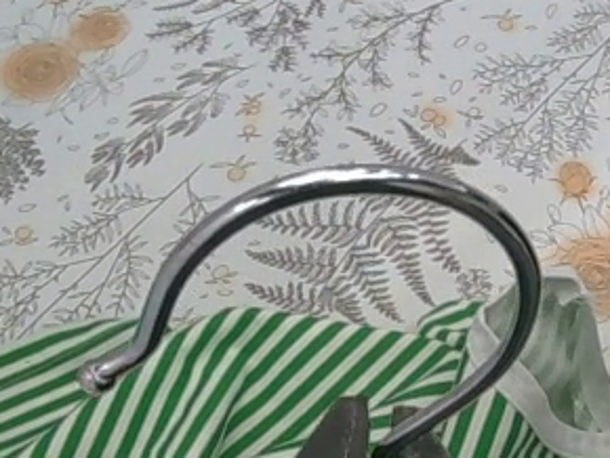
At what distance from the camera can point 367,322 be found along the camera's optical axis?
386 mm

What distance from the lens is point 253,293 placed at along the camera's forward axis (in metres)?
0.40

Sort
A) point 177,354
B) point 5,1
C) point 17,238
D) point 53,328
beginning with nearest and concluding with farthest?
point 177,354 < point 53,328 < point 17,238 < point 5,1

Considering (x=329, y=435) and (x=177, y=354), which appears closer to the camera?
(x=329, y=435)

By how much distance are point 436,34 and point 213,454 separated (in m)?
0.27

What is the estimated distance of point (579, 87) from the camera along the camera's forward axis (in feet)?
1.47

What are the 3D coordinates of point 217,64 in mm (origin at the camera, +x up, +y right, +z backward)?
(88, -46, -466)

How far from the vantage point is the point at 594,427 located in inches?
12.41

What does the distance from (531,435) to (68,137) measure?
285 mm

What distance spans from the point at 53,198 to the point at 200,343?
0.442 ft

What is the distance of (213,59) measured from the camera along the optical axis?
0.47 m

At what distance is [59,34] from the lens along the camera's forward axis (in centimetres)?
48.1

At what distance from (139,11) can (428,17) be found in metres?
0.16

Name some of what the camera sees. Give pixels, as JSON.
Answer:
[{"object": "metal hook", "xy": [339, 183]}]

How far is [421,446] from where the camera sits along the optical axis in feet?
0.38

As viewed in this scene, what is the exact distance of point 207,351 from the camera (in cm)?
34.2

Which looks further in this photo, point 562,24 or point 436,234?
point 562,24

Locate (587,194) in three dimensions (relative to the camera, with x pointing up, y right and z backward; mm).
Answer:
(18, 145, -415)
